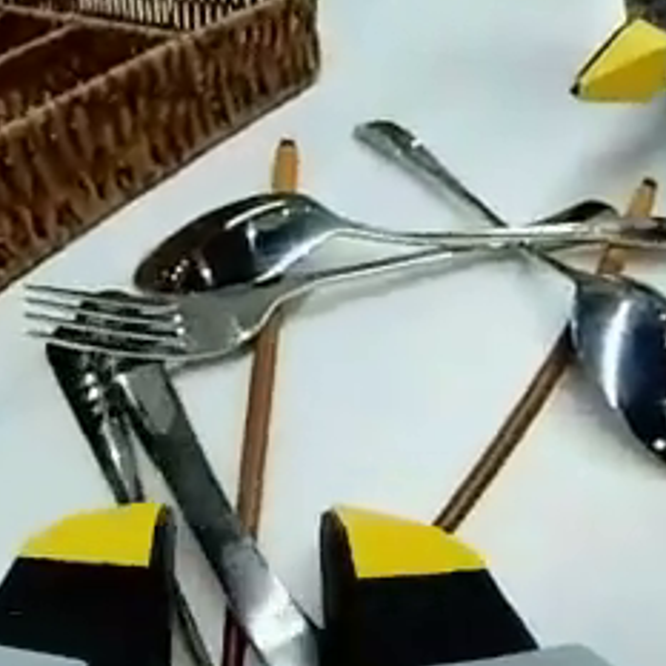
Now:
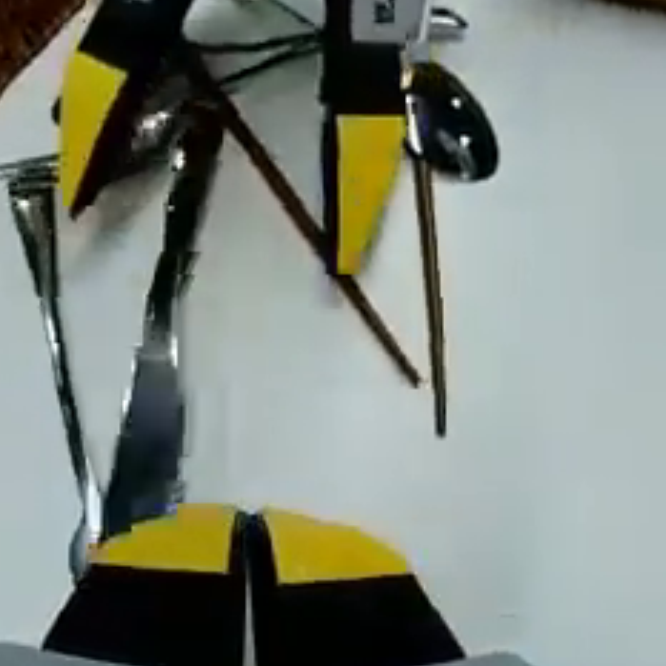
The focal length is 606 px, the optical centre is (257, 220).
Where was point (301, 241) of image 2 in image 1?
hidden
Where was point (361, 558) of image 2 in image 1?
on the gripper
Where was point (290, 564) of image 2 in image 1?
on the gripper
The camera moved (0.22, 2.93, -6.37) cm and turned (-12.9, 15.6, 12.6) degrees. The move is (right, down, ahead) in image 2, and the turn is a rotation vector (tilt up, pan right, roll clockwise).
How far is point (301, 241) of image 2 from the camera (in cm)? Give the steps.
Same point in image 1: hidden, so can't triangulate
Depth by eye ≈ 19.9 cm
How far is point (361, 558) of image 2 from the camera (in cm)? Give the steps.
Same point in image 1: it moves with the camera, so can't triangulate
Depth by eye ≈ 8.4 cm
